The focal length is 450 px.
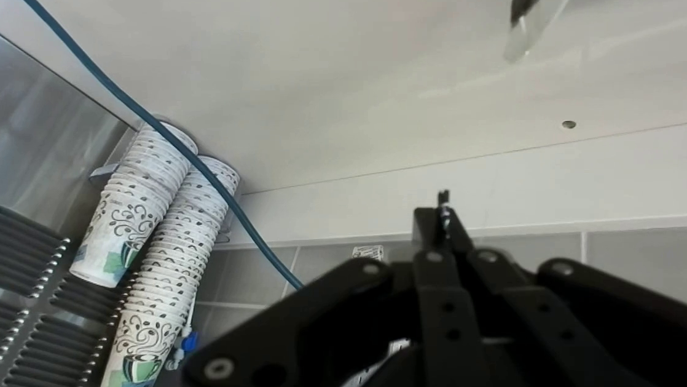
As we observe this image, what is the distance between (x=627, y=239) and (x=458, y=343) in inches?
17.14

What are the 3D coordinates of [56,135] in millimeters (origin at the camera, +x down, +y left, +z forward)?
(-82, 406, 645)

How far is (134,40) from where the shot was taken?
0.544 meters

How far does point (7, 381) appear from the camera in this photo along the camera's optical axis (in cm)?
58.0

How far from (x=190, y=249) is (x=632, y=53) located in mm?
606

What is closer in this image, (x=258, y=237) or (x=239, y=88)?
(x=258, y=237)

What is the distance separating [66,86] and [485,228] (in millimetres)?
615

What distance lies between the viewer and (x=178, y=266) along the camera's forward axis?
2.207 ft

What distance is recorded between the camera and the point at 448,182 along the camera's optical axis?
0.588 meters

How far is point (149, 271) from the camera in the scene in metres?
0.661

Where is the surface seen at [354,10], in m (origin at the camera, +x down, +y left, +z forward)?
(-0.172, -0.010, 0.426)

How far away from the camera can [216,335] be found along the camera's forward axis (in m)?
0.717

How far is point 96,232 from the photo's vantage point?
613mm

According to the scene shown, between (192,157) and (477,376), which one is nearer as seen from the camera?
(477,376)

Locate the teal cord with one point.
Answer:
(139, 111)

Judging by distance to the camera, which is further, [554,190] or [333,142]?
[333,142]

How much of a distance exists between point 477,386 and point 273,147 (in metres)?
0.627

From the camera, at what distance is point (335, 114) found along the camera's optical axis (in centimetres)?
57.2
